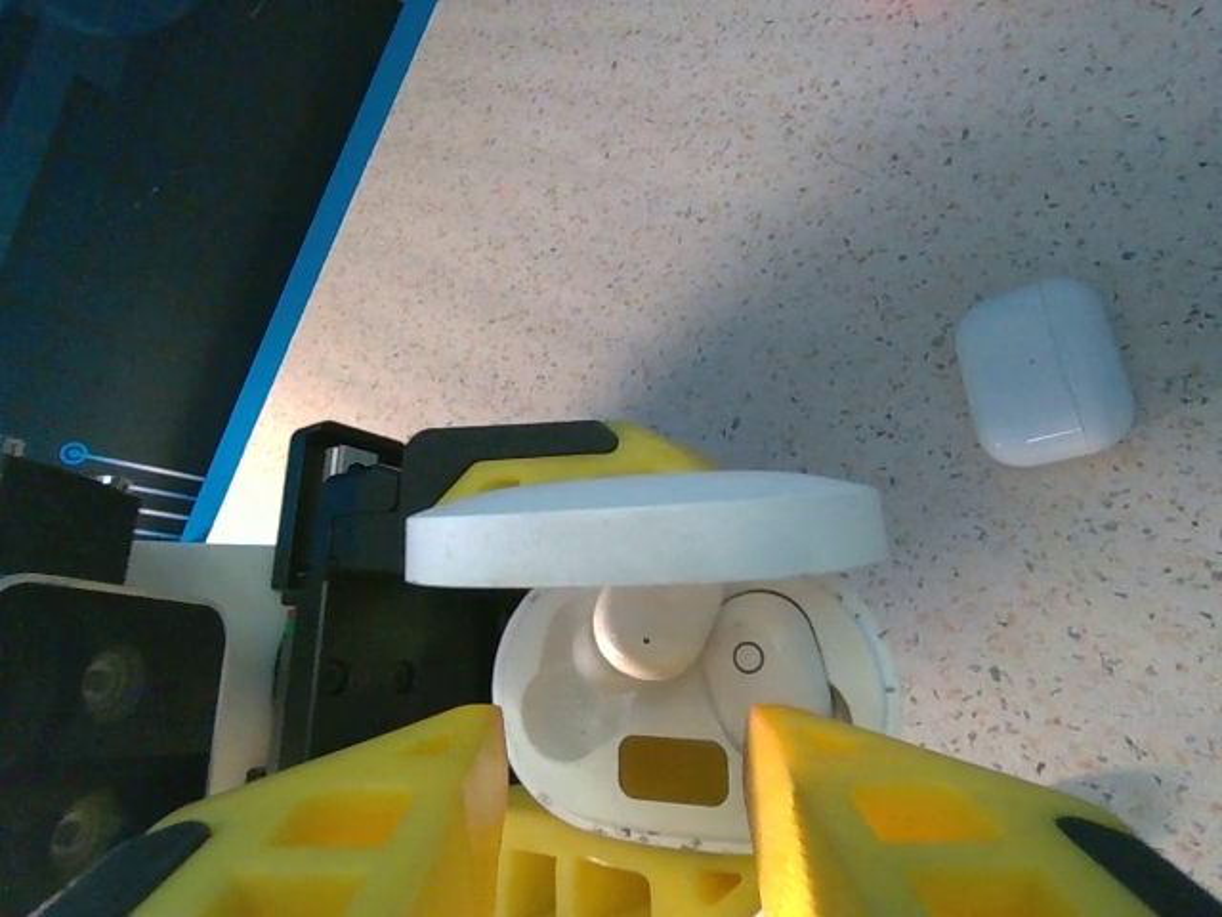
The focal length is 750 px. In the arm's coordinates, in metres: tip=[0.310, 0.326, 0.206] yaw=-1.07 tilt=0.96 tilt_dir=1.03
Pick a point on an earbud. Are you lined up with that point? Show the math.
Earbud: pixel (652, 629)
Where the gripper would land if lowered straight down: (689, 740)
Offset right in the picture ≈ -0.002 m
Offset up in the picture ≈ 0.016 m
Picture right, in the arm's axes = (cos(yaw), sin(yaw)) = (cos(-1.07), sin(-1.07)) = (0.480, -0.877)
Picture up, in the arm's axes = (-sin(yaw), cos(yaw)) = (0.877, 0.480)
Move = offset right × picture right + offset up × picture up = -0.002 × (0.480, -0.877) + 0.016 × (0.877, 0.480) = (0.013, 0.009) m
Goal = tip + move = (0.310, 0.326) + (0.013, 0.009) = (0.323, 0.335) m
Length of the move = √(0.013² + 0.009²) = 0.016 m
Lined up (within 0.02 m)? 0.016 < 0.02, so yes
